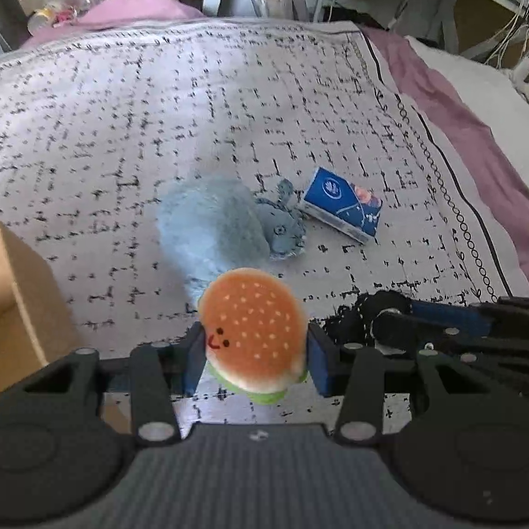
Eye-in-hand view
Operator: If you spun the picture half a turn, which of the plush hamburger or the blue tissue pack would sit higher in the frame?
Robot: the plush hamburger
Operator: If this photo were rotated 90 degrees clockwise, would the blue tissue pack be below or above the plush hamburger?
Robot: below
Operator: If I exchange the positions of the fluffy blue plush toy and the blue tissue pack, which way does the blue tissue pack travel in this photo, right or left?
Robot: left
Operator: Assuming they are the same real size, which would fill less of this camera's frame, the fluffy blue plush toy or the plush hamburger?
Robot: the fluffy blue plush toy
